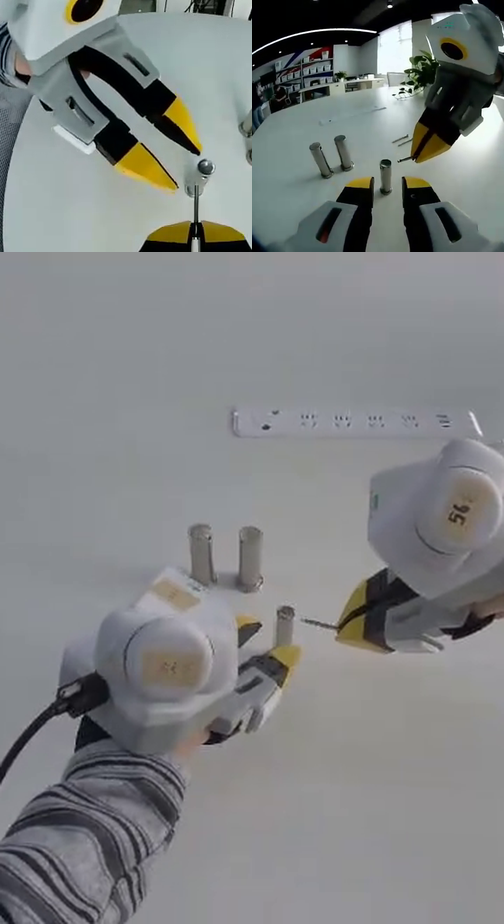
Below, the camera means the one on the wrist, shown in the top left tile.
closer: the spot at (68, 178) or the spot at (143, 43): The spot at (68, 178).
distance camera to the spot at (116, 238): 15 centimeters.
depth to the spot at (47, 241): 16 centimeters.
